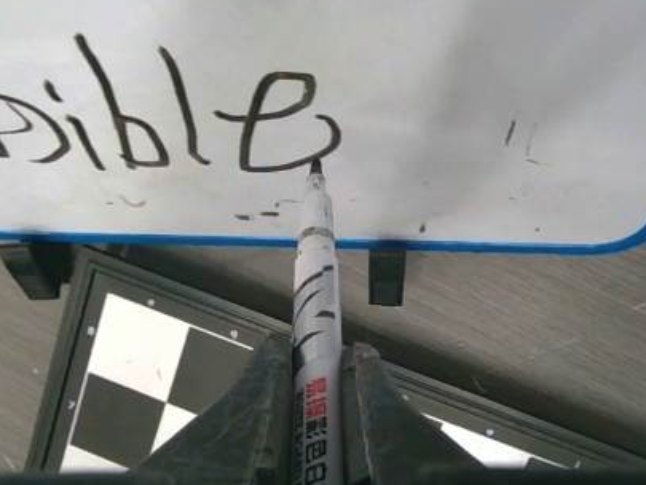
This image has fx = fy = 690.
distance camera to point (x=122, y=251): 0.28 m
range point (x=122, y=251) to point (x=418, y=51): 0.17 m
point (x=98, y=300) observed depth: 0.28 m
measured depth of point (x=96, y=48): 0.18 m
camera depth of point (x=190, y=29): 0.17 m
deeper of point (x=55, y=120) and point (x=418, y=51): point (x=55, y=120)
